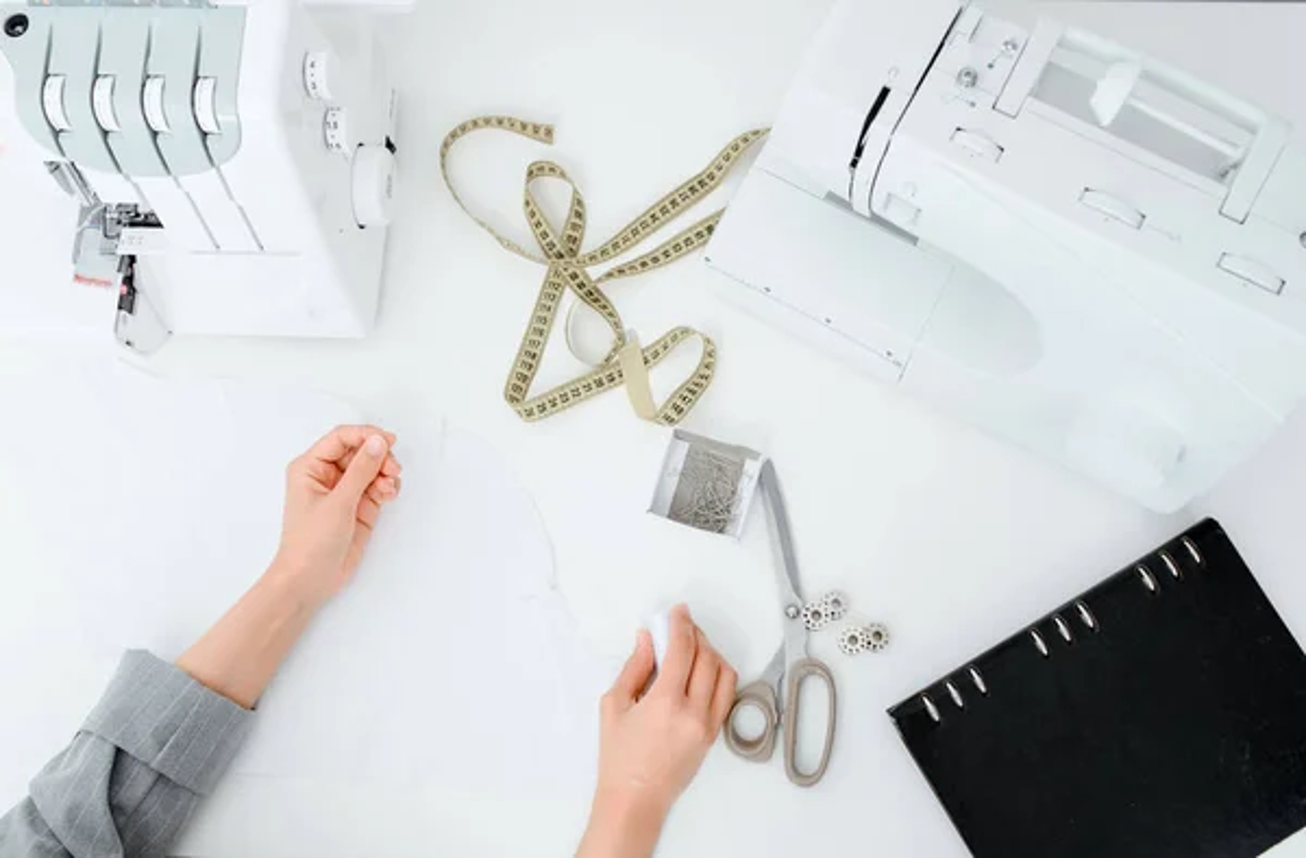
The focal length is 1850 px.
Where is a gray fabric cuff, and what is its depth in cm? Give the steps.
Pixel: (170, 721)
Endpoints: (107, 689), (233, 756)
Span in pixels = sqrt((233 - 107)^2 + (756 - 689)^2) = 143 px
Physical span ≈ 8.9 cm
Depth = focal length * physical span / span in pixels = 1850 * 8.9 / 143 = 115.1 cm
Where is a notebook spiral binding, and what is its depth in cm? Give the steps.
Pixel: (1067, 626)
Endpoints: (926, 711), (1200, 549)
Span in pixels = sqrt((1200 - 926)^2 + (711 - 549)^2) = 318 px
Physical span ≈ 20.0 cm
Depth = focal length * physical span / span in pixels = 1850 * 20.0 / 318 = 116.4 cm
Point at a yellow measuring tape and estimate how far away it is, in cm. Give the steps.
Pixel: (588, 286)
Endpoints: (545, 125), (641, 417)
Span in pixels = sqrt((641 - 545)^2 + (417 - 125)^2) = 307 px
Physical span ≈ 21.0 cm
Depth = focal length * physical span / span in pixels = 1850 * 21.0 / 307 = 126.5 cm
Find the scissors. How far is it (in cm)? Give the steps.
Pixel: (782, 665)
Endpoints: (769, 460), (786, 774)
Span in pixels = sqrt((786 - 769)^2 + (774 - 460)^2) = 314 px
Physical span ≈ 19.9 cm
Depth = focal length * physical span / span in pixels = 1850 * 19.9 / 314 = 117.2 cm
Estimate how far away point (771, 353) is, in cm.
124.4
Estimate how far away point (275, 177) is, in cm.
110.0
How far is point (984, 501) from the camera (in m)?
1.207
